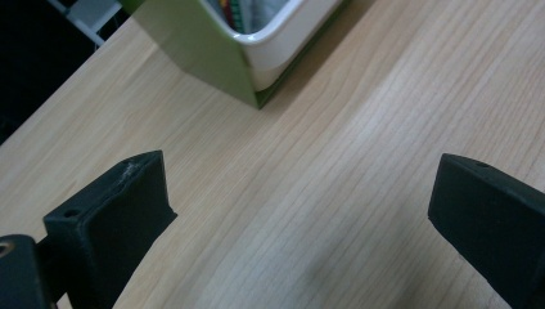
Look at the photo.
Prompt: How far back from the lens is the spot located at 283,39? No need to be exact.
Response: Around 13 centimeters

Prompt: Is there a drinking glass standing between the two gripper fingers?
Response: No, there is not.

Prompt: Pixel 284,207 — depth? No need to be exact.
Response: Around 15 centimeters

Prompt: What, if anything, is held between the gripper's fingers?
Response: Nothing

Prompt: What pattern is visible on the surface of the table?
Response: The table has a light wood-grain pattern of fine streaks.

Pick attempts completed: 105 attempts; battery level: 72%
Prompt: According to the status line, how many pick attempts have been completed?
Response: 105 attempts

